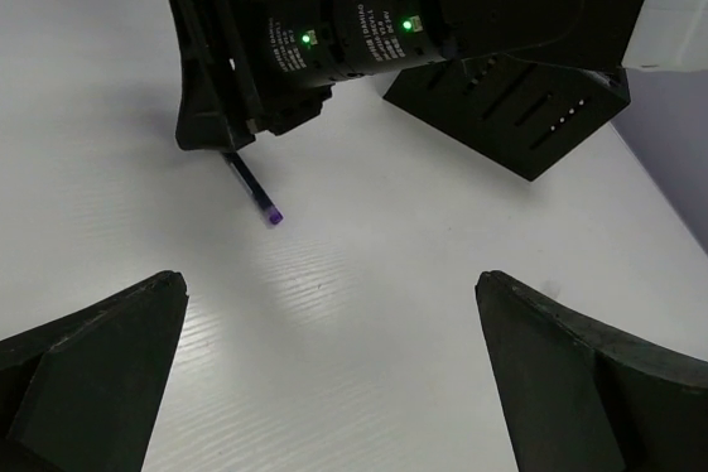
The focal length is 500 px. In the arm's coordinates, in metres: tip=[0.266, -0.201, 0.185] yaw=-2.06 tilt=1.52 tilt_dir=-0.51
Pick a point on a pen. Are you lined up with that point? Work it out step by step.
Pen: pixel (235, 162)
Where the gripper would land if lowered straight down: (212, 420)
Error right in the image ≈ -0.014 m, after correcting for the viewing angle (in raw pixels, the point is right of the landing spot)
Error up in the image ≈ 0.182 m
Image right, in the arm's axes = (cos(yaw), sin(yaw)) = (cos(-2.06), sin(-2.06)) = (-0.470, -0.883)
Image up, in the arm's axes = (-sin(yaw), cos(yaw)) = (0.883, -0.470)
Move = error right × image right + error up × image up = -0.014 × (-0.470, -0.883) + 0.182 × (0.883, -0.470) = (0.167, -0.073) m
Goal = tip + move = (0.266, -0.201) + (0.167, -0.073) = (0.433, -0.274) m
Distance to move = √(0.167² + (-0.073)²) = 0.182 m
Lined up (within 0.02 m)? 0.182 ≥ 0.02, so no
